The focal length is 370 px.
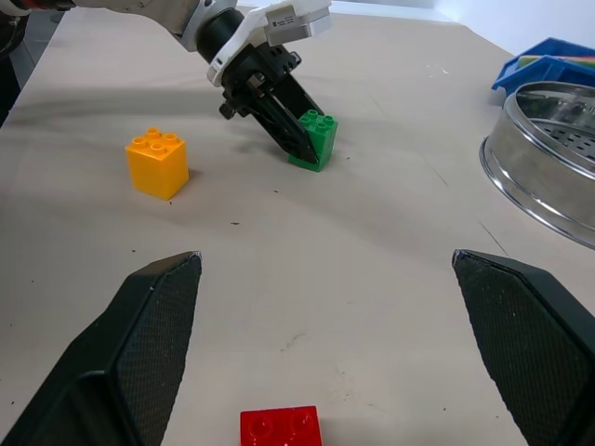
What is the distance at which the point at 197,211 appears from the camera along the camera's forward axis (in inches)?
10.53

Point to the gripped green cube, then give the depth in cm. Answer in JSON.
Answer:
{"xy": [317, 138], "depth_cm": 31.0}

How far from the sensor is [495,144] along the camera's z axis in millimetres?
360

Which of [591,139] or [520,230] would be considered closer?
[520,230]

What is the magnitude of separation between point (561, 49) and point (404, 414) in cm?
56.6

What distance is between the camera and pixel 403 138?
0.39 metres

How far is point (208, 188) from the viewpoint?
0.29 m

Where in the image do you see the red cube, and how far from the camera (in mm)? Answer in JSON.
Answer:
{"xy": [281, 426], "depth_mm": 141}

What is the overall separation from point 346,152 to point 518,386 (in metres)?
0.29

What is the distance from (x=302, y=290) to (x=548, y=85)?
1.294 feet

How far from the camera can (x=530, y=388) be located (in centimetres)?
7.0

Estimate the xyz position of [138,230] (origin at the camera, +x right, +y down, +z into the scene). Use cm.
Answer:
(-10.4, 0.5, 24.6)

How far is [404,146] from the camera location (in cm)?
37.7

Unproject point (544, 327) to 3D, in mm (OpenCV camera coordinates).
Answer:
(46, 19, 67)

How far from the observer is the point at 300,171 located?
320mm

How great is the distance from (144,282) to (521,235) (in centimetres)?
30.9

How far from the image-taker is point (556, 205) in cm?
31.9

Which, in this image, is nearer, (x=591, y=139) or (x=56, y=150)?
(x=56, y=150)

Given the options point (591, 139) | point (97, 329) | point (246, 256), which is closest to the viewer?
point (97, 329)
